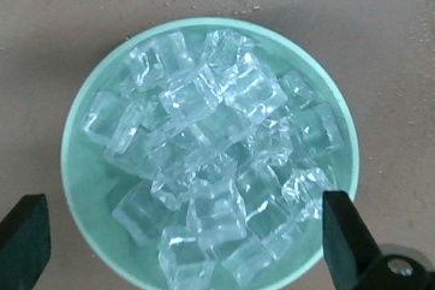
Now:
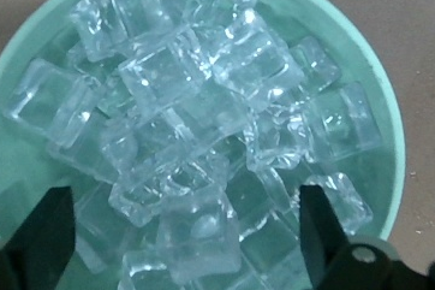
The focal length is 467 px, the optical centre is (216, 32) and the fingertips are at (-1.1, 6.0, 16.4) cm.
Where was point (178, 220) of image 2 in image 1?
[201, 205]
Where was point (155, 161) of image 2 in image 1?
[184, 162]
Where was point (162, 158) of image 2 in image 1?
[189, 160]
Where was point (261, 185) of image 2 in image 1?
[260, 178]
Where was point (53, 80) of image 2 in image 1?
[111, 105]
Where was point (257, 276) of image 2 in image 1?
[259, 241]
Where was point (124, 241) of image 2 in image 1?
[163, 220]
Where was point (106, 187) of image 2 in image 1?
[148, 182]
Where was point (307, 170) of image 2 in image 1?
[292, 166]
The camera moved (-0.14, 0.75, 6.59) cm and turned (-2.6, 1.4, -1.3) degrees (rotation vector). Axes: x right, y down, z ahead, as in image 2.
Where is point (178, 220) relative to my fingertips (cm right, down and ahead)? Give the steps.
Same point in image 1: (201, 205)
Lens distortion: small
Without the rotation = (201, 205) rotated by (2.6, -1.4, 1.3) degrees = (186, 181)
Disparity in y = 181 − 220 = -39 px
Pixels from centre = 181 − 32 = 149 px
Depth = (focal length × move down − pixels from centre × move ahead) ÷ disparity = (467 × 0.75 − 149 × 6.59) ÷ (-39) = (350.25 − 981.91) ÷ (-39) = -631.66 ÷ (-39) = 16.2 cm
Right of the camera = (x − centre x) × depth ÷ focal length = (178 − 216) × 16.2 ÷ 467 = -1.3 cm
Down from the camera = (y − centre y) × depth ÷ focal length = (220 − 32) × 16.2 ÷ 467 = 6.5 cm
From the fingertips = (right, down, depth) − fingertips = (-1.3, 6.5, 16.2) − (-1.1, 6.0, 16.4) = (-0.2, 0.5, -0.2) cm
Would closing now pinch that exact spot? yes
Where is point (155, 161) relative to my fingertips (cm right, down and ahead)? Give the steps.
Same point in image 1: (184, 162)
Lens distortion: small
Without the rotation = (184, 162) rotated by (2.6, -1.4, 1.3) degrees = (170, 139)
Disparity in y = 139 − 161 = -22 px
Pixels from centre = 139 − 32 = 107 px
Depth = (focal length × move down − pixels from centre × move ahead) ÷ disparity = (467 × 0.75 − 107 × 6.59) ÷ (-22) = (350.25 − 705.13) ÷ (-22) = -354.88 ÷ (-22) = 16.1 cm
Right of the camera = (x − centre x) × depth ÷ focal length = (155 − 216) × 16.1 ÷ 467 = -2.1 cm
Down from the camera = (y − centre y) × depth ÷ focal length = (161 − 32) × 16.1 ÷ 467 = 4.4 cm
From the fingertips = (right, down, depth) − fingertips = (-2.1, 4.4, 16.1) − (-1.1, 6.0, 16.4) = (-1.0, -1.6, -0.3) cm
Would closing now pinch that exact spot? maybe
